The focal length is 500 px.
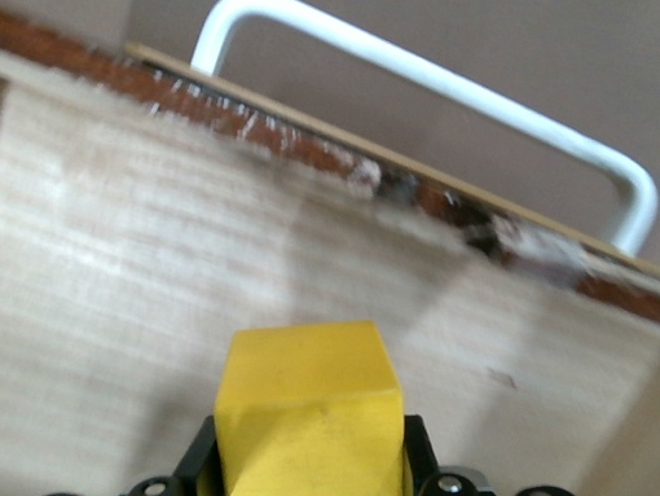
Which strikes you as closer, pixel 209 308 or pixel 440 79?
pixel 440 79

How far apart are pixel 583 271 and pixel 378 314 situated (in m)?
0.09

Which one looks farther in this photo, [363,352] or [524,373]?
[524,373]

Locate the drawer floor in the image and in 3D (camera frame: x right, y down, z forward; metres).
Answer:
[139,268], at (-0.077, 0.008, 0.204)

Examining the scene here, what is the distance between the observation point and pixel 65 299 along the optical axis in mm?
208

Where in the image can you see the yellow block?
[309,435]

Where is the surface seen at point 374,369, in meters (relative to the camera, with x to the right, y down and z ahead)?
(0.013, 0.035, 0.142)

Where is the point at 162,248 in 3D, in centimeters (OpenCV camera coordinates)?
(-6.7, 0.0, 20.2)

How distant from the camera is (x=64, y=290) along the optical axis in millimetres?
206

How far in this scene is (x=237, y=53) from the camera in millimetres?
292

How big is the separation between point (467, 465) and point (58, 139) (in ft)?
0.76

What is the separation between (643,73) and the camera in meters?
0.29

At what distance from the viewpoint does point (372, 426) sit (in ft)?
0.43

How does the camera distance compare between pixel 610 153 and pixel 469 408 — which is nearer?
pixel 610 153

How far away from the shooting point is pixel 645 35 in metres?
0.29

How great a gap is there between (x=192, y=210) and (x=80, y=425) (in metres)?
0.12

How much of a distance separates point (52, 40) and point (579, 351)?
0.23 metres

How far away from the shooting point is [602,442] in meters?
0.24

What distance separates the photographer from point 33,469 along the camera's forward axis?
0.777ft
